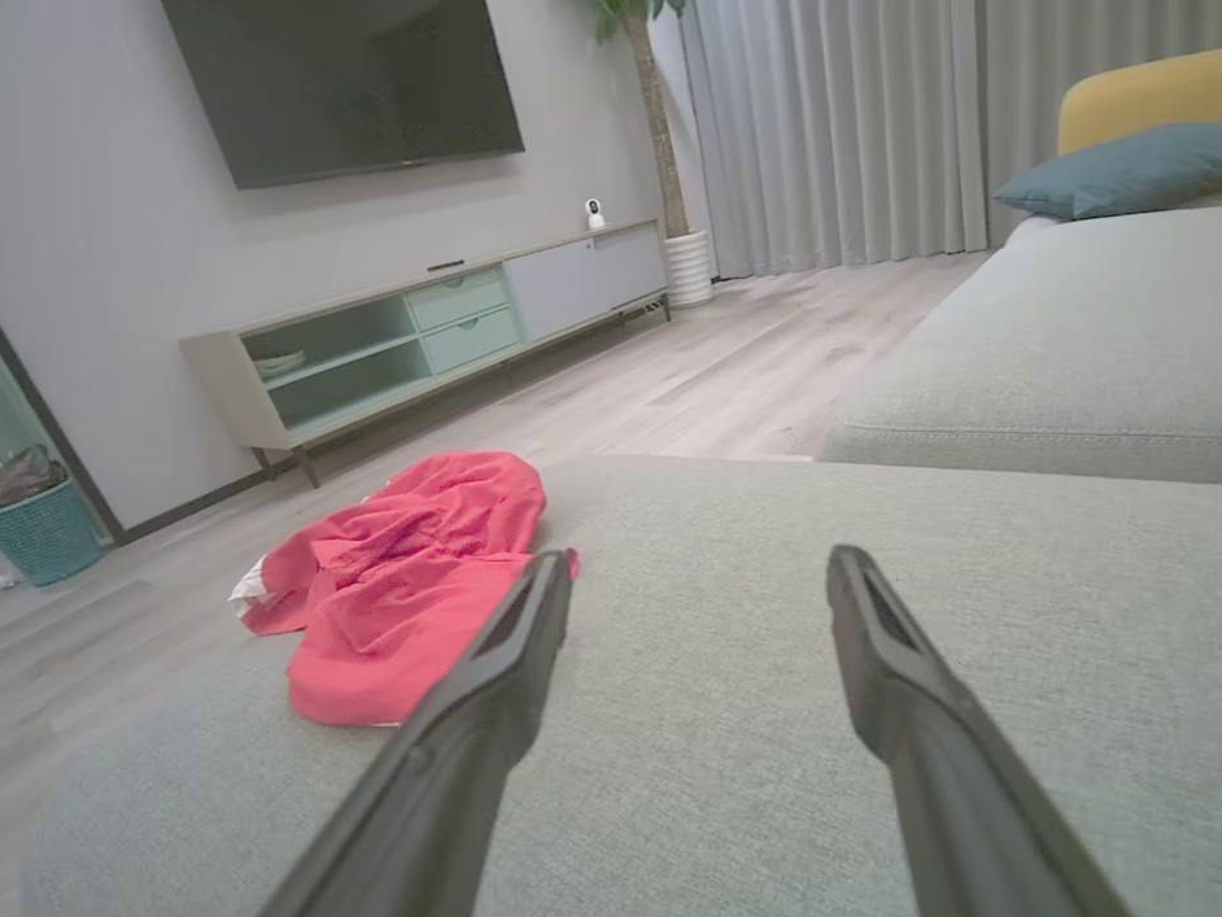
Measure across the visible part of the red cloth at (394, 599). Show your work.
Actual size ≈ 16.4 cm
Opposite edges: (292, 659), (538, 517)
Apparent size = √((538 − 292)² + (659 − 517)²) = 284 px
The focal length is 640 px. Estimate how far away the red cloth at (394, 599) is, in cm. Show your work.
Distance = focal length × actual size / apparent size = 640 × 16.4 / 284 = 37.0 cm
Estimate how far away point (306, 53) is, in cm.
200.8
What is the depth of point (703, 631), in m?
0.31
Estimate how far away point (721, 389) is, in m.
2.00
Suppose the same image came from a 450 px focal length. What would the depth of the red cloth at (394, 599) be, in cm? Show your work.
Distance = focal length × actual size / apparent size = 450 × 16.4 / 284 = 26.0 cm
